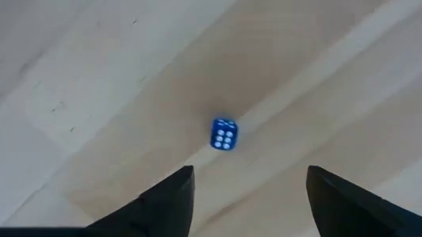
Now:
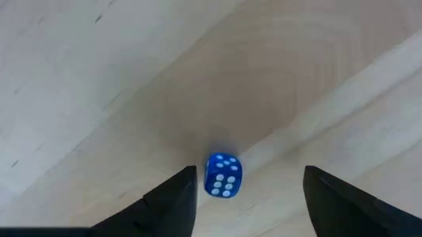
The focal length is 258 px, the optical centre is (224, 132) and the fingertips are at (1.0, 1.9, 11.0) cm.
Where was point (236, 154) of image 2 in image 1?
[235, 118]
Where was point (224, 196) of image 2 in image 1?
[225, 149]
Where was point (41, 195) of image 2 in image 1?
[88, 155]
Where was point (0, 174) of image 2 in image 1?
[60, 138]
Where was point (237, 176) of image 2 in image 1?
[234, 132]
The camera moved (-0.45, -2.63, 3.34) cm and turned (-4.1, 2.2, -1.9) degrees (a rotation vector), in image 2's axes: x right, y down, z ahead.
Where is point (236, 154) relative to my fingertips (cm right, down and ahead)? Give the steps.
Match in image 1: (235, 118)
Lens distortion: small
Corrected for the turn = (235, 118) rotated by (4.1, -2.2, 1.9) degrees = (226, 100)
Shift in y = 100 − 154 = -54 px
Pixels from centre = 100 − 132 = -32 px
Depth = (focal length × move down − pixels from centre × move ahead) ÷ shift = (258 × (-2.63) − (-32) × 3.34) ÷ (-54) = (-678.54 − (-106.88)) ÷ (-54) = -571.66 ÷ (-54) = 10.6 cm
Right of the camera = (x − centre x) × depth ÷ focal length = (236 − 224) × 10.6 ÷ 258 = 0.5 cm
Down from the camera = (y − centre y) × depth ÷ focal length = (154 − 132) × 10.6 ÷ 258 = 0.9 cm
Offset = (right, down, depth) − fingertips = (0.5, 0.9, 10.6) − (1.0, 1.9, 11.0) = (-0.5, -1.0, -0.4) cm
Is that point where the fingertips would close? maybe
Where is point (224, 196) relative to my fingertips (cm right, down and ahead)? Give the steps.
Match in image 1: (225, 149)
Lens distortion: small
Corrected for the turn = (225, 149) rotated by (4.1, -2.2, 1.9) degrees = (215, 130)
Shift in y = 130 − 196 = -66 px
Pixels from centre = 130 − 132 = -2 px
Depth = (focal length × move down − pixels from centre × move ahead) ÷ shift = (258 × (-2.63) − (-2) × 3.34) ÷ (-66) = (-678.54 − (-6.68)) ÷ (-66) = -671.86 ÷ (-66) = 10.2 cm
Right of the camera = (x − centre x) × depth ÷ focal length = (224 − 224) × 10.2 ÷ 258 = 0.0 cm
Down from the camera = (y − centre y) × depth ÷ focal length = (196 − 132) × 10.2 ÷ 258 = 2.5 cm
Offset = (right, down, depth) − fingertips = (0.0, 2.5, 10.2) − (1.0, 1.9, 11.0) = (-1.0, 0.6, -0.8) cm
Is that point where the fingertips would close? yes
